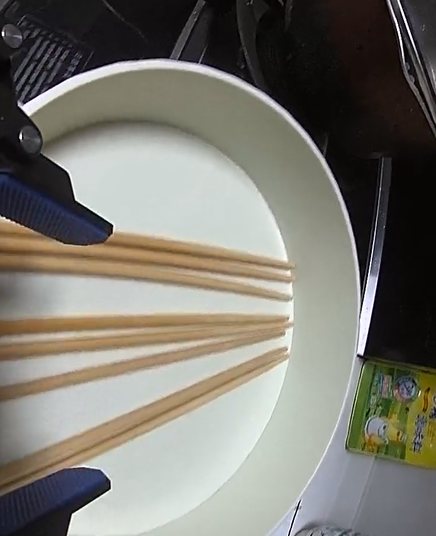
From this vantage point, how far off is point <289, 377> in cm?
31

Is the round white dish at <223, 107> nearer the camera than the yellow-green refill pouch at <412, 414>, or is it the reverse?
round white dish

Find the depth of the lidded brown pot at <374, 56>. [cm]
22

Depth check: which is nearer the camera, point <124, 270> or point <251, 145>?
point <124, 270>

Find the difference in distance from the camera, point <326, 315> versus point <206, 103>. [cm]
9

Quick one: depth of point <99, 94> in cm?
16

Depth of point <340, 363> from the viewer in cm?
29

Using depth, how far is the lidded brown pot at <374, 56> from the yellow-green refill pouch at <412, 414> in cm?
43

